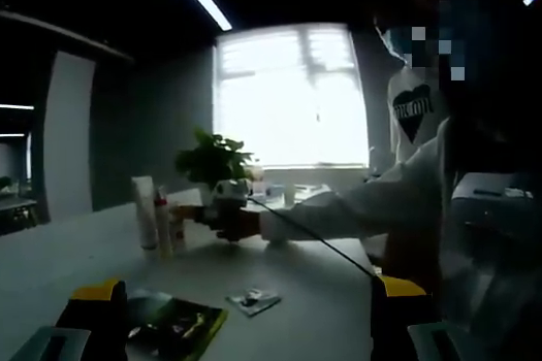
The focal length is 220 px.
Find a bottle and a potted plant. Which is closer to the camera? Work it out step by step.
Bottle: pixel (162, 210), depth: about 46.7 cm
Potted plant: pixel (217, 159), depth: about 96.2 cm
Depths: 46.7 < 96.2
Answer: bottle
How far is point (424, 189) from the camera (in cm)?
29.6
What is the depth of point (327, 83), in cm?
210.5
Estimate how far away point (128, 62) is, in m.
2.608
